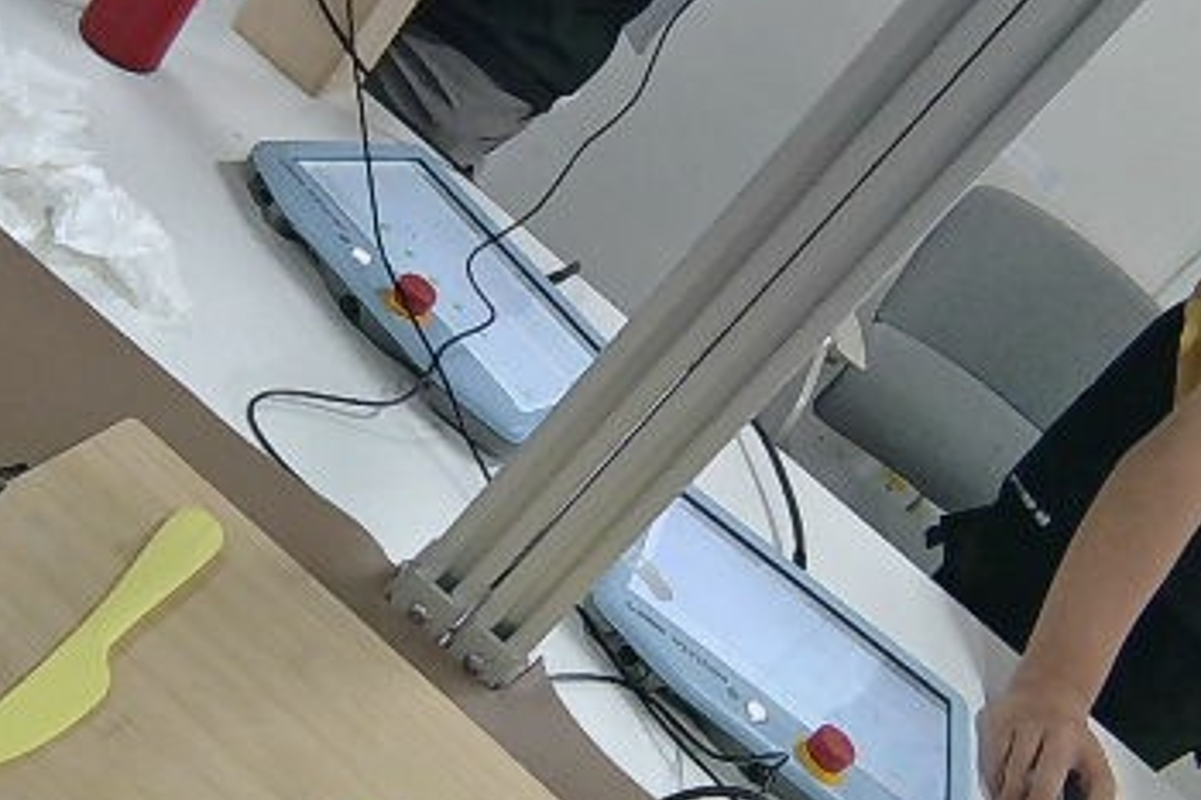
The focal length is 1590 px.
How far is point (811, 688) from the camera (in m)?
1.038
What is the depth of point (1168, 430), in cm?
132.4
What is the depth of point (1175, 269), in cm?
238.8
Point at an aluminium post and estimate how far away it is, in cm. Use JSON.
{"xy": [900, 132], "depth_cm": 55.6}
